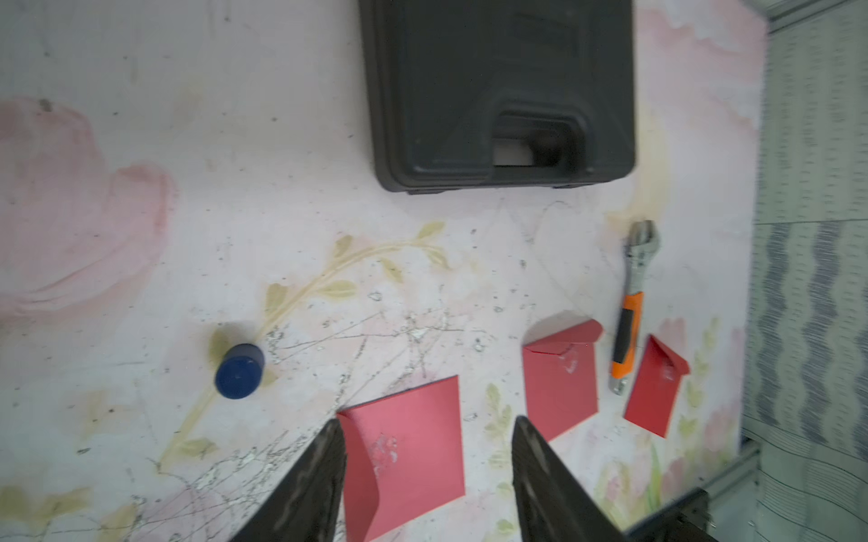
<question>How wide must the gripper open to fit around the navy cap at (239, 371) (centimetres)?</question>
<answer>To grasp the navy cap at (239, 371), the gripper must open about 2.4 cm.</answer>
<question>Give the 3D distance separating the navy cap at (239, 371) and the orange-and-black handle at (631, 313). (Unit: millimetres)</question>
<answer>distance from the navy cap at (239, 371) to the orange-and-black handle at (631, 313) is roughly 401 mm</answer>
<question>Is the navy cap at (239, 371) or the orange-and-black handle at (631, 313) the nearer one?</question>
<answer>The nearer to the camera, of the navy cap at (239, 371) and the orange-and-black handle at (631, 313), is the navy cap.</answer>
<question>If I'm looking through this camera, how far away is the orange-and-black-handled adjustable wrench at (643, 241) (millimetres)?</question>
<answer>The range from the camera to the orange-and-black-handled adjustable wrench at (643, 241) is 371 mm.</answer>
